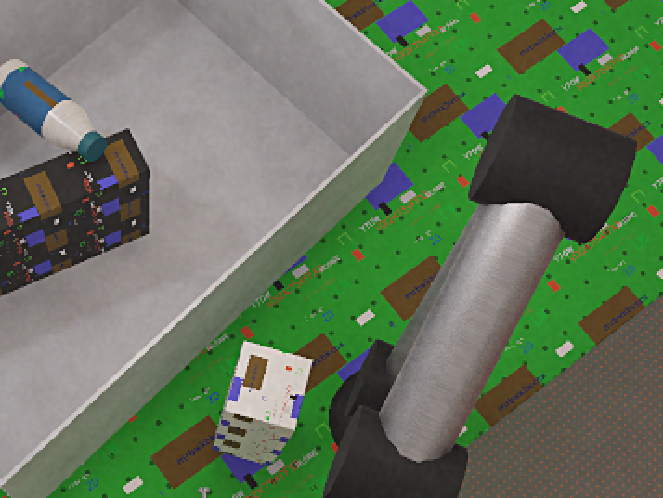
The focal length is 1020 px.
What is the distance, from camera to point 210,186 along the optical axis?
1.28m

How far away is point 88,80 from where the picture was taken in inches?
51.48

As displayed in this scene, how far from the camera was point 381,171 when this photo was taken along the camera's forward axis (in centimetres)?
127.4

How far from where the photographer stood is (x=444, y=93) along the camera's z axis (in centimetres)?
139.1

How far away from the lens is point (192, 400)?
1.18m

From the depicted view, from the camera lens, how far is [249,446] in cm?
109.9

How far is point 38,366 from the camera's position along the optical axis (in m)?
1.16

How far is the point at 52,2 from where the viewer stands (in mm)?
1183

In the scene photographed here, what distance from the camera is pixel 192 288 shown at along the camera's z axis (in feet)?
4.03
